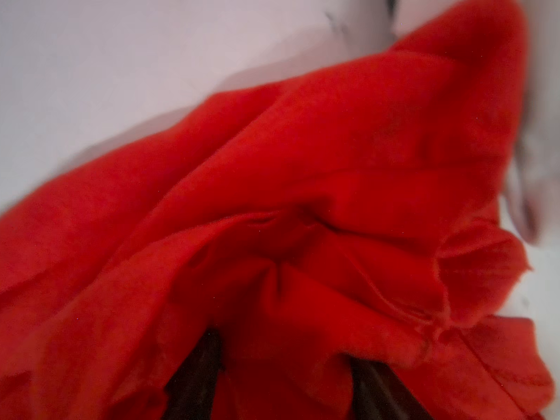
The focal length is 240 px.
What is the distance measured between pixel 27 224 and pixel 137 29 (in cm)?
8.0

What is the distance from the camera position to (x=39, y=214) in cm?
8.3

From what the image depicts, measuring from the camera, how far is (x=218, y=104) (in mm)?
85

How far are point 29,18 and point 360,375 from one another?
17.6cm

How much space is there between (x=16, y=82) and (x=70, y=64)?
2.2 centimetres

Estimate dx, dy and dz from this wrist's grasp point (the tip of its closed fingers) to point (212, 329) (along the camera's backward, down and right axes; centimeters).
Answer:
(0.5, -0.8, -2.5)

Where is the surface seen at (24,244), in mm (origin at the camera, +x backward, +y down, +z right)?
(-83, 11, -89)

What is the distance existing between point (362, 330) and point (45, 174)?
5.09 inches

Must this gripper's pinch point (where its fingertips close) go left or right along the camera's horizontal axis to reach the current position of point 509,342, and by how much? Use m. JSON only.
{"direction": "right", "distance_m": 0.097}

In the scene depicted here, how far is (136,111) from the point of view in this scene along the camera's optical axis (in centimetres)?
9.4

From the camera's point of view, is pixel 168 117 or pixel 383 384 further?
pixel 168 117

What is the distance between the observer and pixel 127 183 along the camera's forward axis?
0.279 ft

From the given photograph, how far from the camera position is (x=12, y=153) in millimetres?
93

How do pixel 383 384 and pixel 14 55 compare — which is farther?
pixel 14 55

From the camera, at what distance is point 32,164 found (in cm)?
9.3

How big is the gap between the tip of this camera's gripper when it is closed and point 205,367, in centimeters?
3.0

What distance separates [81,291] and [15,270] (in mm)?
23

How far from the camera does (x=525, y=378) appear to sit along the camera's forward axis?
97mm

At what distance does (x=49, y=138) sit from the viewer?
9.4cm

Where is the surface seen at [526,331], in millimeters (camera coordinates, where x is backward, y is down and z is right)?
(-100, 48, 105)

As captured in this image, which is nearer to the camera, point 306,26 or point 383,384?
point 383,384

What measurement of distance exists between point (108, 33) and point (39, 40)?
2.7 centimetres

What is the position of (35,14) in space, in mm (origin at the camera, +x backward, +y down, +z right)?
(-94, -73, -97)

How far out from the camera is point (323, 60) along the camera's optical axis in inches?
3.69
